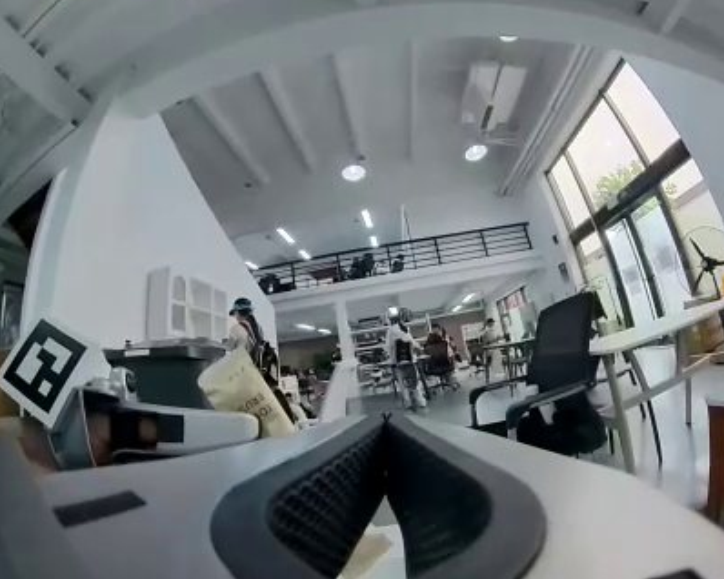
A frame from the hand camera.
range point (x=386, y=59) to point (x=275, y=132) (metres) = 2.84
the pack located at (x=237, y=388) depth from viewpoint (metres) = 0.22
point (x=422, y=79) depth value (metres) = 4.41
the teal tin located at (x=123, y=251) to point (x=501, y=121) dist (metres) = not in frame
